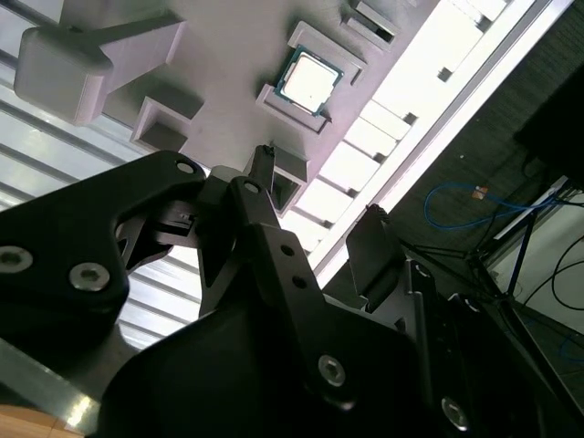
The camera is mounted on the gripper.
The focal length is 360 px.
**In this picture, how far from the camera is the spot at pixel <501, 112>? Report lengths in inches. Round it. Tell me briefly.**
Maybe 45 inches.

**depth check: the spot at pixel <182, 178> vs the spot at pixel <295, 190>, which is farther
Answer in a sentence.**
The spot at pixel <295, 190> sits farther back.

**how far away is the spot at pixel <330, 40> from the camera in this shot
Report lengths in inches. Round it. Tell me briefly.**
Roughly 10 inches from the viewpoint.

